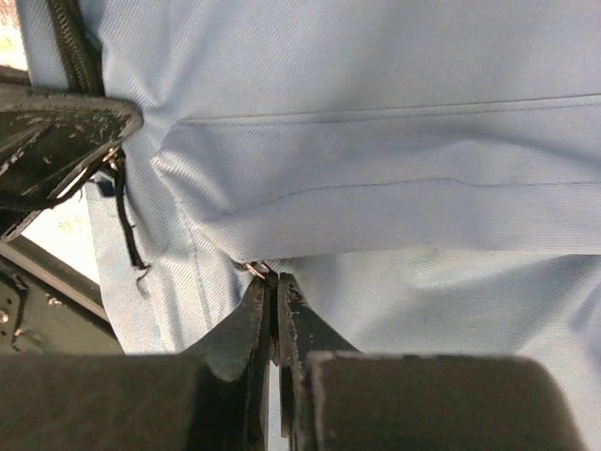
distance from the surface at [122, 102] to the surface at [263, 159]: 2.5 inches
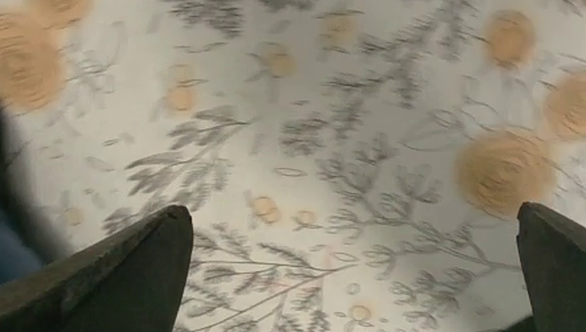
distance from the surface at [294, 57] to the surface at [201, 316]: 5.6 inches
